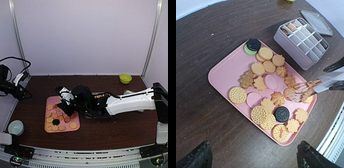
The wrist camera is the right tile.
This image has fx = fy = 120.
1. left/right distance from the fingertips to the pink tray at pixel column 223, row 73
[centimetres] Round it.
Laterally, the pink tray at pixel column 223, row 73 lies away from the gripper tips by 9 cm left.
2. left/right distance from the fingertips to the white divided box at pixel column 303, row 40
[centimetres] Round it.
Laterally, the white divided box at pixel column 303, row 40 lies away from the gripper tips by 18 cm right.
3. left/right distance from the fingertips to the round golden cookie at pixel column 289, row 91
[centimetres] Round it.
Laterally, the round golden cookie at pixel column 289, row 91 lies away from the gripper tips by 11 cm right.
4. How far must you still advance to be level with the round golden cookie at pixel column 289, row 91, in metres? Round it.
Depth-wise, along the approach, the round golden cookie at pixel column 289, row 91 lies in front of the fingers by 0.25 m.
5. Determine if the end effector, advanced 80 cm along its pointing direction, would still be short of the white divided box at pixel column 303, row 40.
No
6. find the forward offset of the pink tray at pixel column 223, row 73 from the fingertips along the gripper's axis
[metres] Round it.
Ignoring sideways offset, the pink tray at pixel column 223, row 73 is ahead of the fingertips along the approach axis by 0.25 m.
